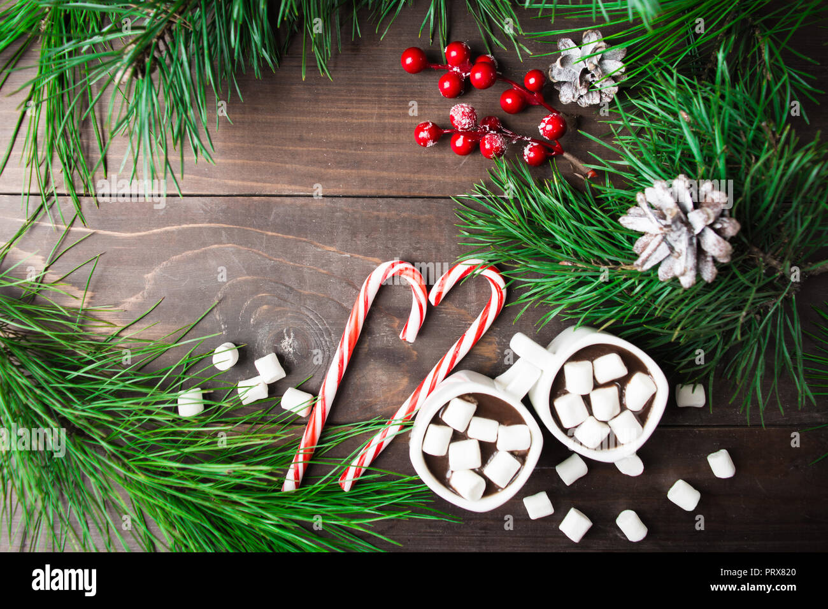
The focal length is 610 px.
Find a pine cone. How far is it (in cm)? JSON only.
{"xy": [681, 229], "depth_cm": 28.6}
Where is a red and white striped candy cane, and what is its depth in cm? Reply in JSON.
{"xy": [348, 351], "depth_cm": 36.7}
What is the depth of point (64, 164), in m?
0.360
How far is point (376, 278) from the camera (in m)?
0.363
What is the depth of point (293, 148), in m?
0.371
